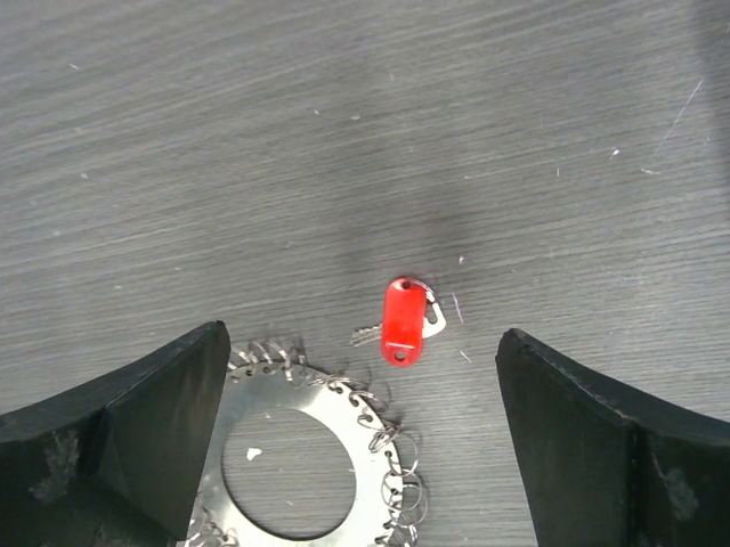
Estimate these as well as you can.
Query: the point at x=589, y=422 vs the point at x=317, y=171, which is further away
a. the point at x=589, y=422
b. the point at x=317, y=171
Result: b
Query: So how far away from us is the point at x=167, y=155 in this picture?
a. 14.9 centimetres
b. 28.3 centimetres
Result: b
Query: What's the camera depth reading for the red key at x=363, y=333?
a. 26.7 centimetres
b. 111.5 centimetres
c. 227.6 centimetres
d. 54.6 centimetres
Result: a
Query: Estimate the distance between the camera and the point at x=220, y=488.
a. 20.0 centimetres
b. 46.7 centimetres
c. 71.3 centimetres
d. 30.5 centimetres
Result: d
